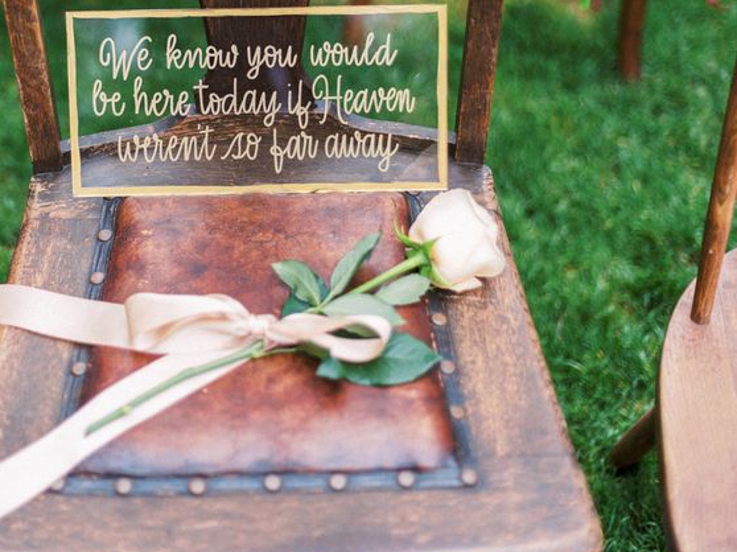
Is the leather seat cushion near (271, 386)'s width bigger than 0.5 metres? (yes/no)
=> no
How long is the gold frame border, measured along its longest visible side?
=> around 0.26 metres
